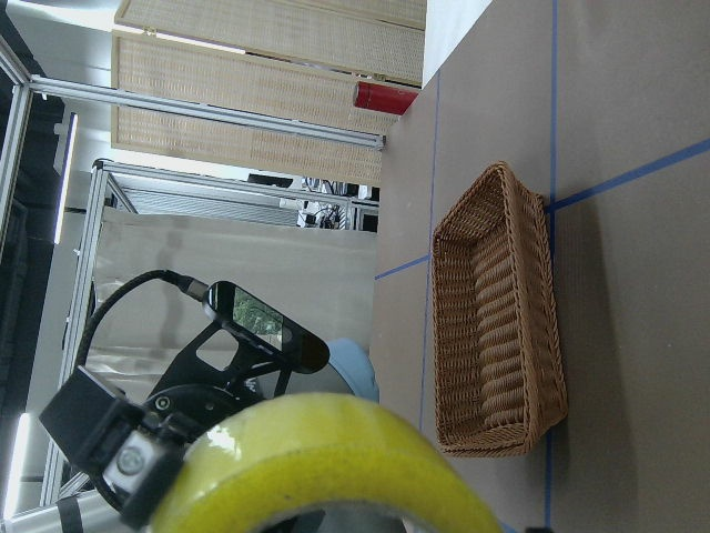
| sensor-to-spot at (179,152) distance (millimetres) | 1894 |
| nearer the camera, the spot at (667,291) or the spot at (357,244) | spot at (667,291) |
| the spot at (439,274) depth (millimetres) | 799 |
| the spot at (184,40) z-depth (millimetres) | 1786 |
